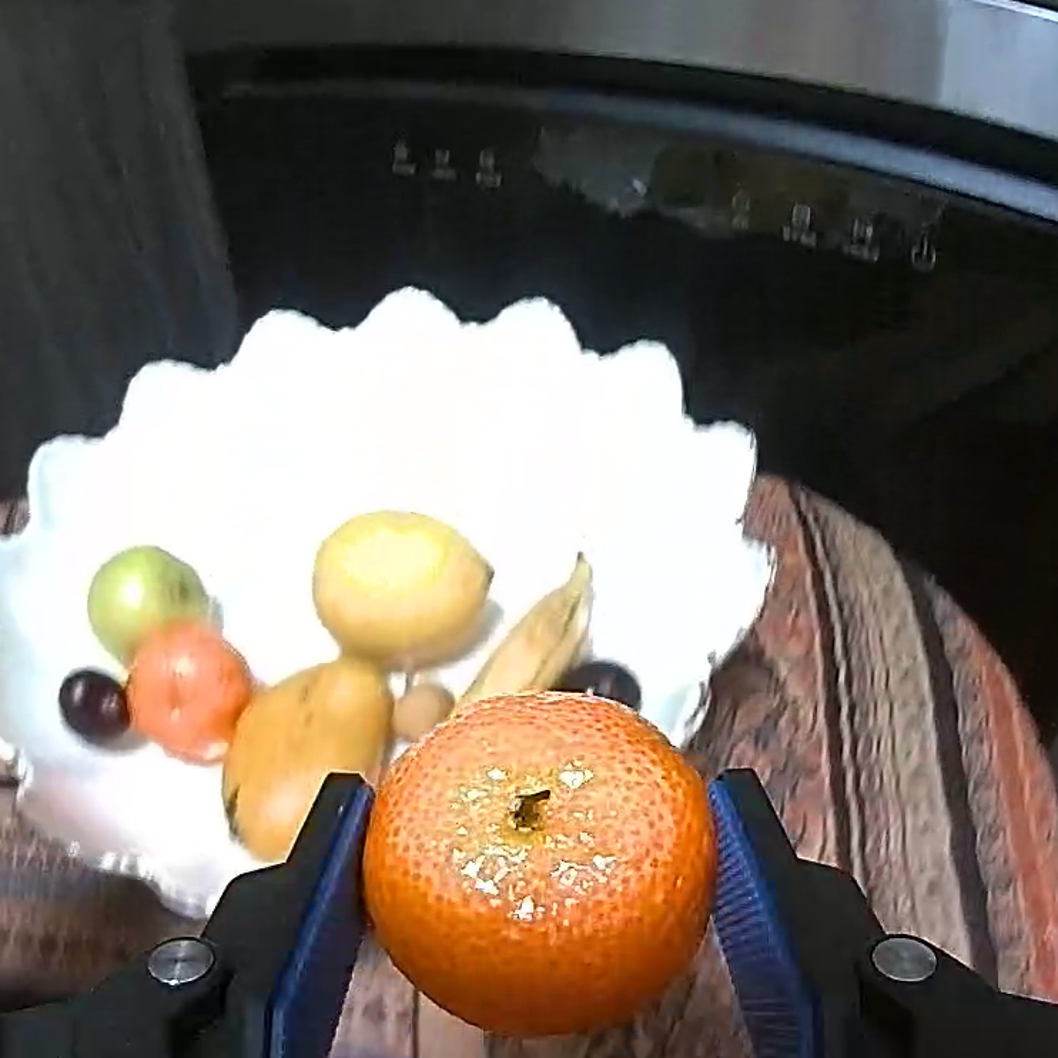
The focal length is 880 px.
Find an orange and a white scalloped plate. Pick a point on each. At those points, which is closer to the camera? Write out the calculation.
Orange: at (536, 860), depth ≈ 9.5 cm
White scalloped plate: at (384, 422), depth ≈ 38.2 cm
Depths: 9.5 < 38.2
Answer: orange
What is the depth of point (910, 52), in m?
0.272
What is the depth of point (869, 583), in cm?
34.2
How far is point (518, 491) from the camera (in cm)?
35.9
